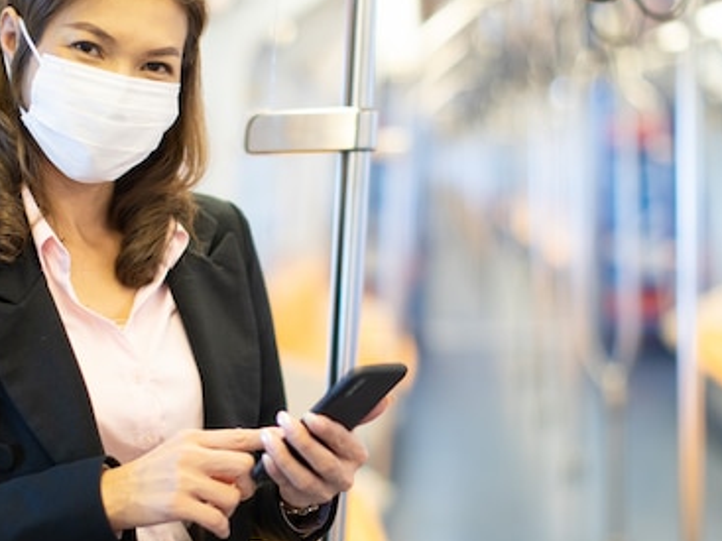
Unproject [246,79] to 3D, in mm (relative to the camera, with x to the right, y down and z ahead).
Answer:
(-306, -511, 3051)

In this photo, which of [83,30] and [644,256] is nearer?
[83,30]

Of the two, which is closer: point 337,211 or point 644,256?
point 337,211

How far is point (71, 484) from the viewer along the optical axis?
1.07m

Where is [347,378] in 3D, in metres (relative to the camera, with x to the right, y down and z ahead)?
(-0.01, 0.10, 1.09)

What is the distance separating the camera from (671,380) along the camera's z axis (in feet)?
30.4

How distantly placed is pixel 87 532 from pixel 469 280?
15352 millimetres

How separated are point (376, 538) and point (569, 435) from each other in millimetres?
4111

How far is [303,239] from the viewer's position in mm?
6453

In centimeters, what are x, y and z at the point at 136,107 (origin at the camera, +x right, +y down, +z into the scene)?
(-25, -18, 125)

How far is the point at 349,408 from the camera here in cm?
114

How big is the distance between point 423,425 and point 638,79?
2547mm

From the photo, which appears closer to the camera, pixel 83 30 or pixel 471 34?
pixel 83 30

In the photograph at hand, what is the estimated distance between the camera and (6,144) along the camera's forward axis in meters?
1.26

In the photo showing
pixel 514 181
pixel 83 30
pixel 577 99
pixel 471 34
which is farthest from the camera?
pixel 514 181

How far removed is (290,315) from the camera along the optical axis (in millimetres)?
4784

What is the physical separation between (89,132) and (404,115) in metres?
11.1

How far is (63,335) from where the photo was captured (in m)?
1.18

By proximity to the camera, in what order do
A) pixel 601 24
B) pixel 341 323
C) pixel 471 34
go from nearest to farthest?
pixel 341 323
pixel 601 24
pixel 471 34

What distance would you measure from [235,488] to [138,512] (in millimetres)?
95

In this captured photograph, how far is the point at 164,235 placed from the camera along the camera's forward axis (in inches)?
52.4

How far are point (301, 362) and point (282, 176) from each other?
130 inches

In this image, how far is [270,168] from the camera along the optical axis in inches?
191
